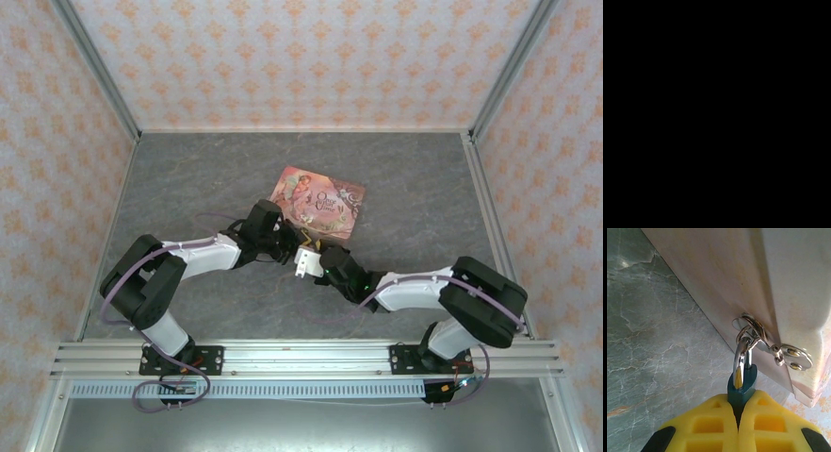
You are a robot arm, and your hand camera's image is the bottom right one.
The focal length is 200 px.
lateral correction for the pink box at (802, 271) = right 1.5 cm
